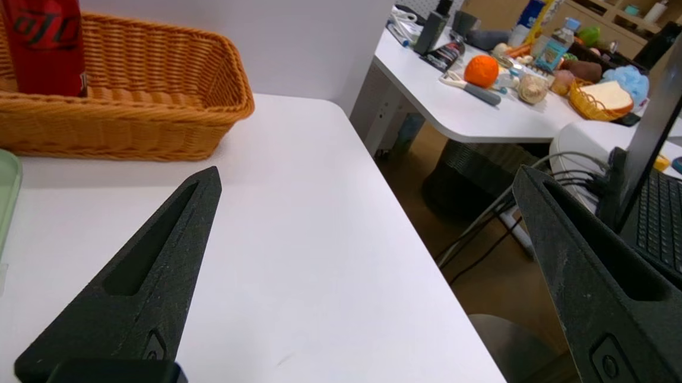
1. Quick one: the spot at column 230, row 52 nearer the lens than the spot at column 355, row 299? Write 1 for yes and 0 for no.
0
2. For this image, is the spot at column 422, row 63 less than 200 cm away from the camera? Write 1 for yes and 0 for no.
1
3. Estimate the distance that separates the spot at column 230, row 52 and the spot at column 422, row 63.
Approximately 58.4 cm.
